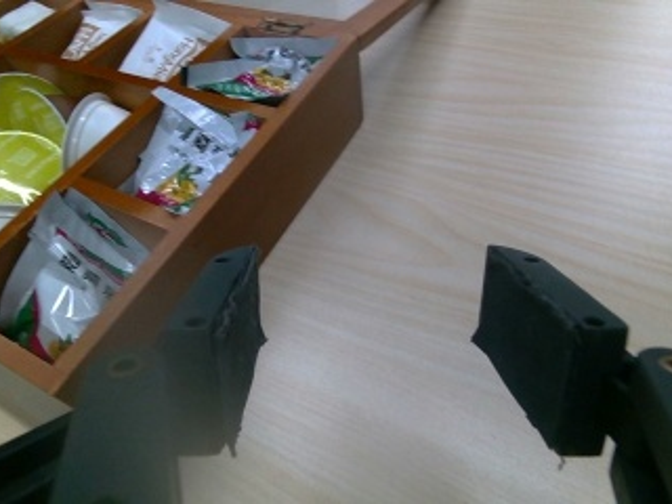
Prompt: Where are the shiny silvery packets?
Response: They are inside the compartments of the wooden box.

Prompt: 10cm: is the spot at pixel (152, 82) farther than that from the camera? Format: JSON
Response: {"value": true}

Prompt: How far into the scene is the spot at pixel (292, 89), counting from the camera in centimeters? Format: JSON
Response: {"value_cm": 21.4}

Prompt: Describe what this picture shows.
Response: A robot gripper with two dark fingers is held over a pale wood-grain surface, beside a divided wooden box holding small packets and little cups.

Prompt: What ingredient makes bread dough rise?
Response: Yeast

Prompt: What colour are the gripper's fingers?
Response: Black or very dark grey

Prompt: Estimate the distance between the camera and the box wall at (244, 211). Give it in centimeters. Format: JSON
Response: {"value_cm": 18.4}

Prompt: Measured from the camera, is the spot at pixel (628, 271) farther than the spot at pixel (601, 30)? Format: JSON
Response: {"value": false}

